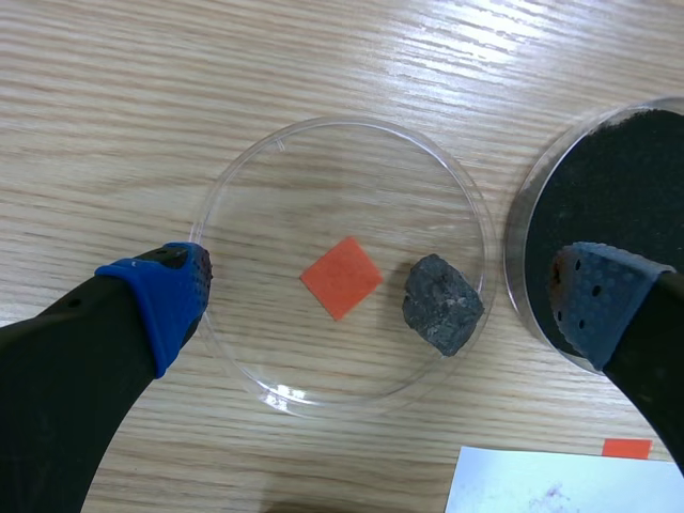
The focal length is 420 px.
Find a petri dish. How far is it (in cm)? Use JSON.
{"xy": [326, 181], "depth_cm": 13.0}
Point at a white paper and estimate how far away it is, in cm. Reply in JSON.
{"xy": [507, 481], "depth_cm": 16.1}
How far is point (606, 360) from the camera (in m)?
0.09
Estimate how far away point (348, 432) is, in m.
0.15
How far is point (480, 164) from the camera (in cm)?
13.4
